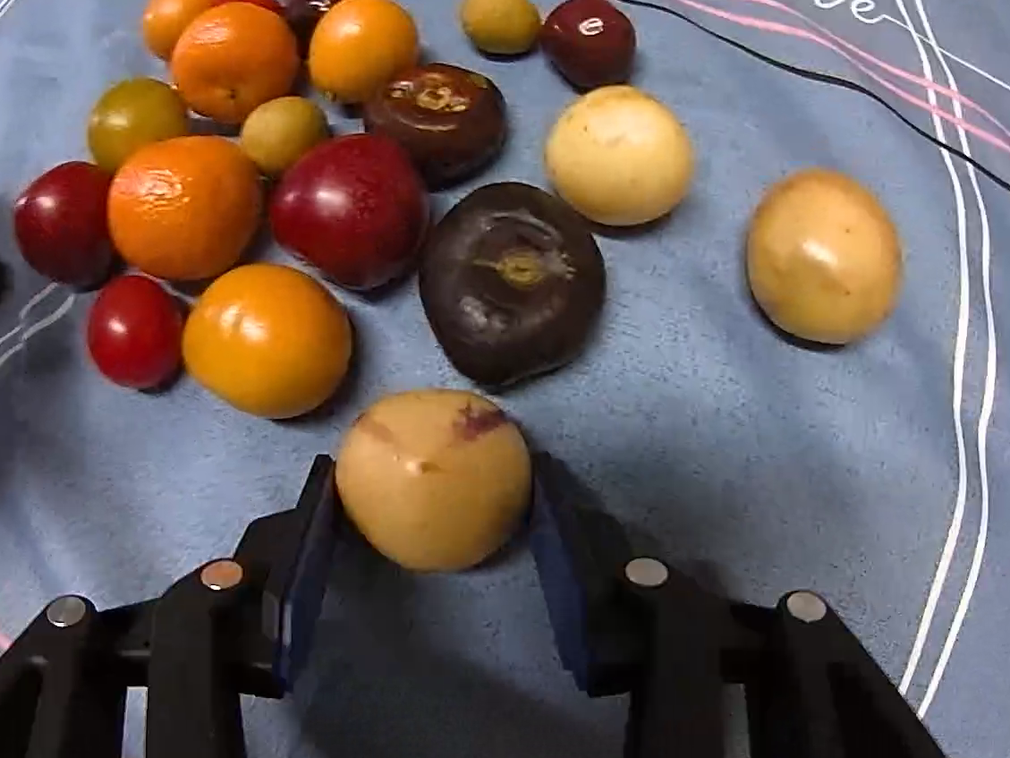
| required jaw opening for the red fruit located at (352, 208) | 3.7 centimeters |
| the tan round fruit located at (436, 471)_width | 3.9 centimeters |
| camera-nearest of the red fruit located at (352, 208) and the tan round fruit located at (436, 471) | the tan round fruit |
